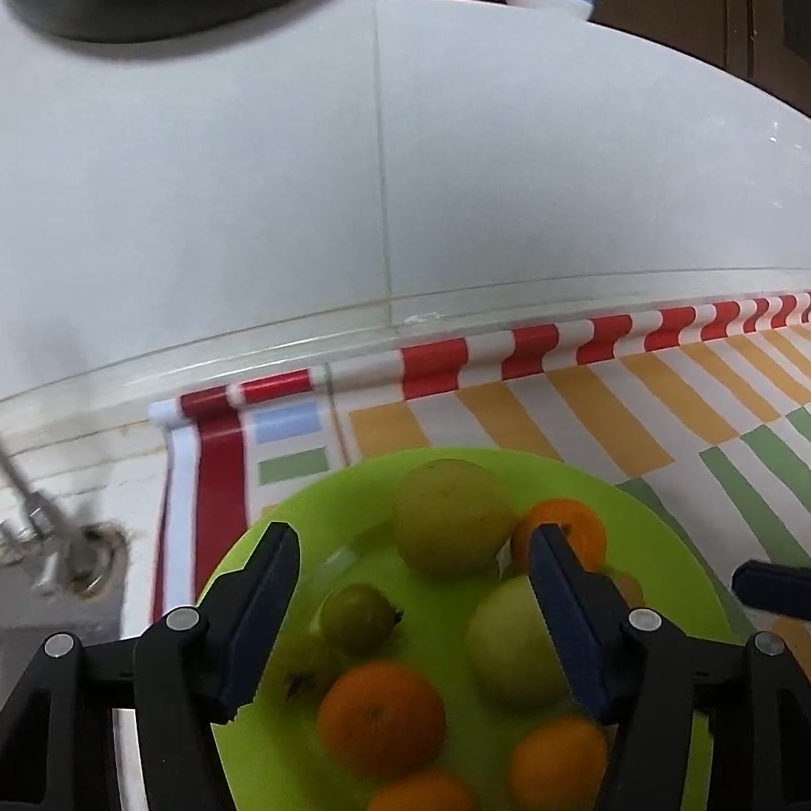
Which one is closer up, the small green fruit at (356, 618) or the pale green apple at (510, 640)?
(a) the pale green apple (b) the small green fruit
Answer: a
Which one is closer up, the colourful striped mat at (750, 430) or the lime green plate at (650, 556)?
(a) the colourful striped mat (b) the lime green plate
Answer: b
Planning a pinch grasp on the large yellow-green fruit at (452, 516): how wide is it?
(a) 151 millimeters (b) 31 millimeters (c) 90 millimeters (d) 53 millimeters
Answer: d
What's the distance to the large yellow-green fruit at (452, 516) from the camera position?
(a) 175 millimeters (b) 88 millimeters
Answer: a
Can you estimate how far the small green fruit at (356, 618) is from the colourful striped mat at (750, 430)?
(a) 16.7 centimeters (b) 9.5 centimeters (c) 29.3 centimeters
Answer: c
